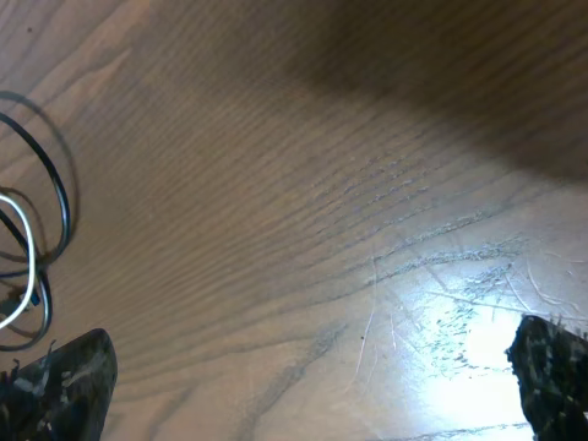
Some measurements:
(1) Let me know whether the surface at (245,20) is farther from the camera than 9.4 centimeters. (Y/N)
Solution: Y
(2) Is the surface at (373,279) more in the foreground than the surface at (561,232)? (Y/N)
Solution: N
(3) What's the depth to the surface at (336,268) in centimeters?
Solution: 18.6 centimeters
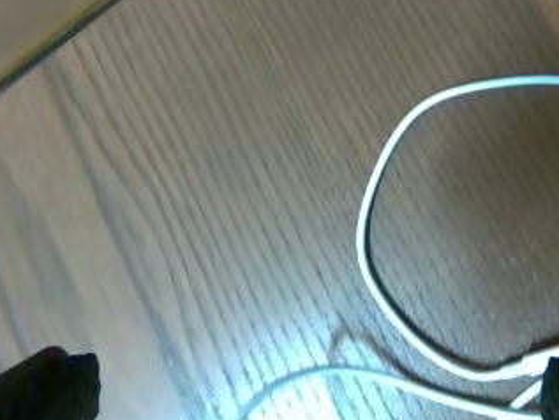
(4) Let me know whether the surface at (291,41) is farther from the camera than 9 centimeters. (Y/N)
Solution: Y
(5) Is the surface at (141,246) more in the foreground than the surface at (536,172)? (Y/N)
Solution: N
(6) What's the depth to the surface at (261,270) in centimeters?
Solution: 22.5 centimeters
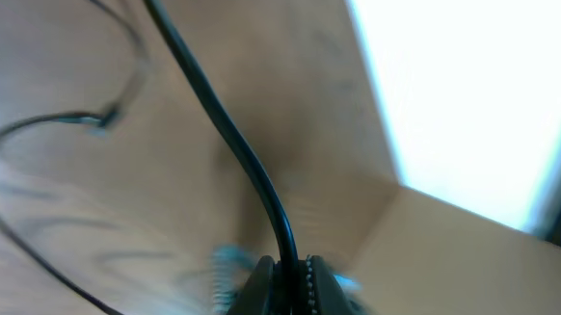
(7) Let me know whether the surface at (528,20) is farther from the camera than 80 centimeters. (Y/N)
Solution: N
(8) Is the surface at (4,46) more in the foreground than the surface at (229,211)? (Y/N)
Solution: Y
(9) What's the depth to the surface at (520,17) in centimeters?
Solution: 40.4 centimeters
